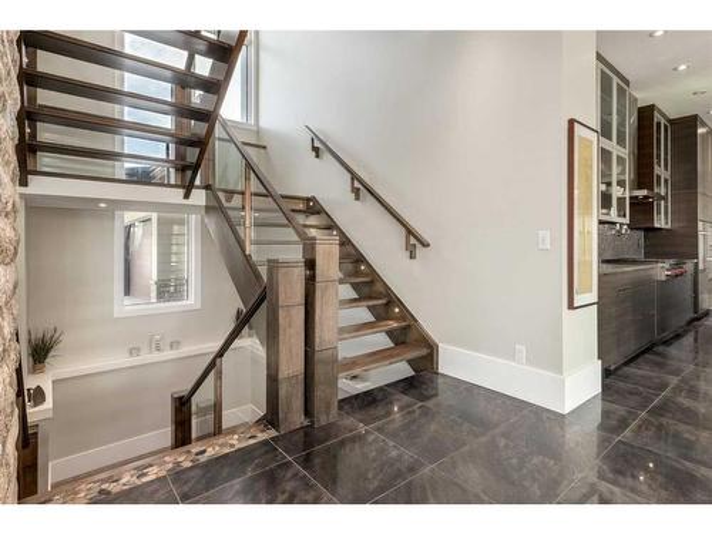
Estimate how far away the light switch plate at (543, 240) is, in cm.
251.6
